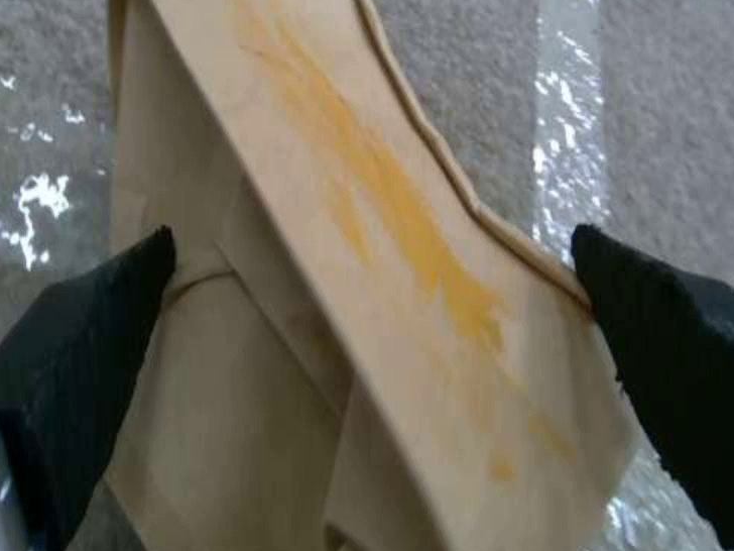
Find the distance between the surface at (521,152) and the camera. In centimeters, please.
23.0 centimeters
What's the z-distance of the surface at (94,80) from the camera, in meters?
0.156 meters
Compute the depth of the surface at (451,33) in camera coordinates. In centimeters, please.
23.3 centimeters
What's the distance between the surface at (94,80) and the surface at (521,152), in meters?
0.178 meters
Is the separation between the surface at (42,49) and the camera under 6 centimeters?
No
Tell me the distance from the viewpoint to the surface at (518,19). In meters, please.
0.254 meters
